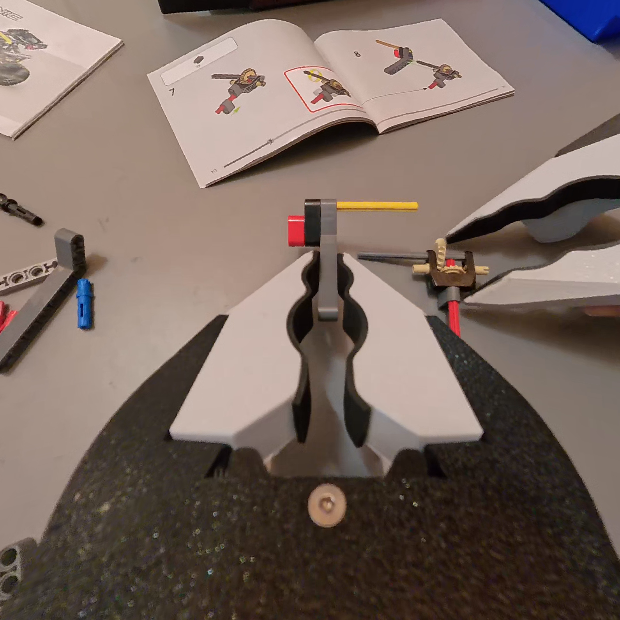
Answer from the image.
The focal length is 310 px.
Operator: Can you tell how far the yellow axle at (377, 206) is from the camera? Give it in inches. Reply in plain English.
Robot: The yellow axle at (377, 206) sits 5.9 inches from the camera.
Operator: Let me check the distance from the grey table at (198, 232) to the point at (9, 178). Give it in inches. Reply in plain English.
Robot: The distance separating the grey table at (198, 232) and the point at (9, 178) is roughly 4.1 inches.
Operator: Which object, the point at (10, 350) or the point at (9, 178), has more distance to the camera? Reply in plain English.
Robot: Of the point at (10, 350) and the point at (9, 178), the one with the larger depth is the point at (9, 178).
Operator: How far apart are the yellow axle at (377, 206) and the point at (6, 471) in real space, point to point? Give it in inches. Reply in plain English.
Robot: A string stretched from the yellow axle at (377, 206) to the point at (6, 471) would measure 7.5 inches.
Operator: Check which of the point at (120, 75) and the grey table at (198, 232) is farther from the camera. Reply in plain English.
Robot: For the point at (120, 75) versus the grey table at (198, 232), the deeper object is the point at (120, 75).
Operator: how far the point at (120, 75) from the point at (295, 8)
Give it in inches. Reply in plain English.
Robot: The actual distance between the point at (120, 75) and the point at (295, 8) is close to 6.2 inches.
